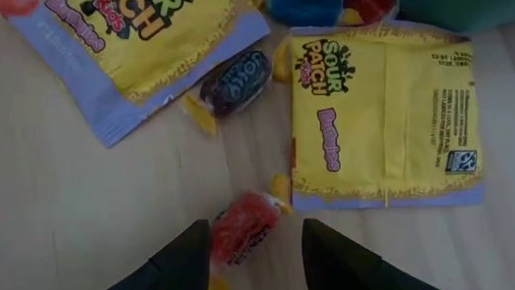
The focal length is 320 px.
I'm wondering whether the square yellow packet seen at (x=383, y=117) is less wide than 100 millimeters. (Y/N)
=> Y
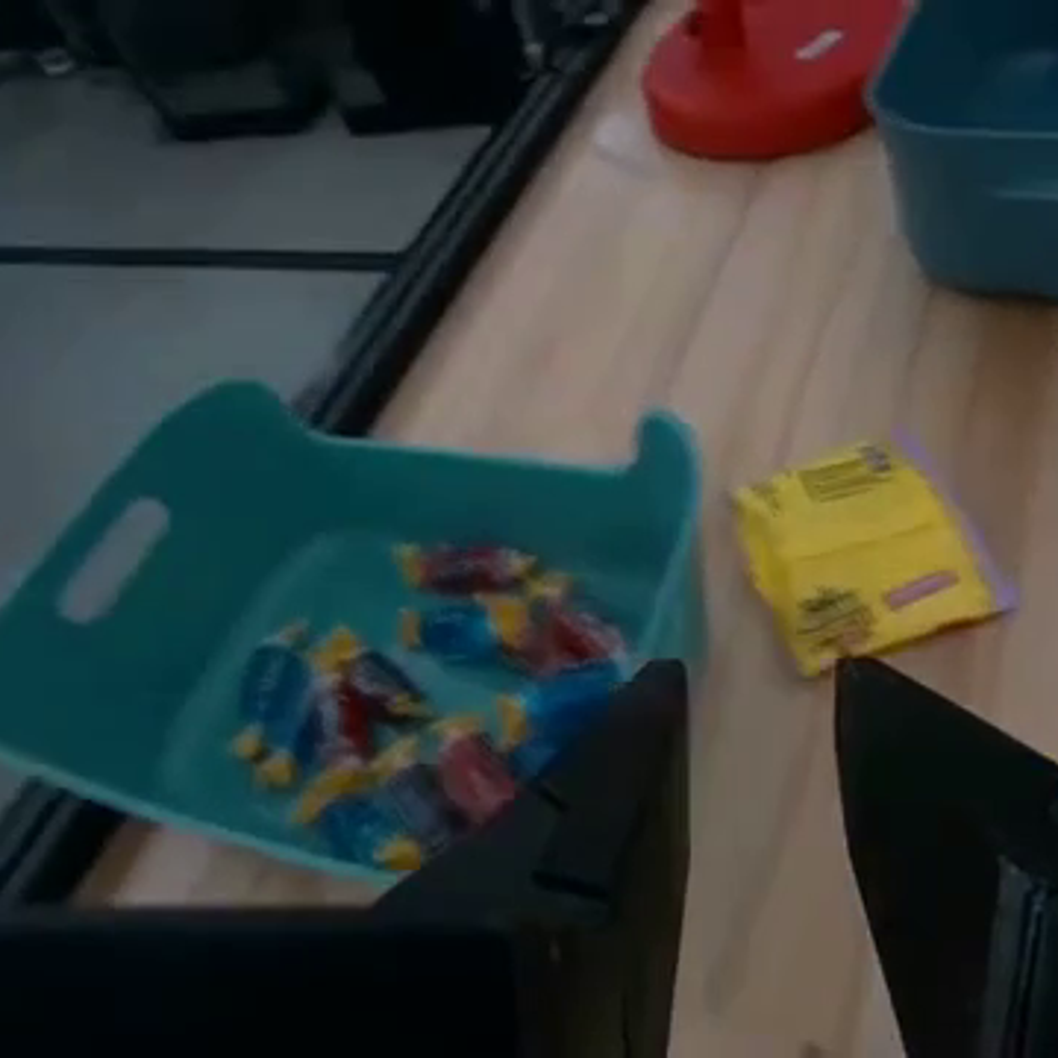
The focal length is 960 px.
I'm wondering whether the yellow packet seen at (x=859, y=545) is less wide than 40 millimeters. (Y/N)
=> N
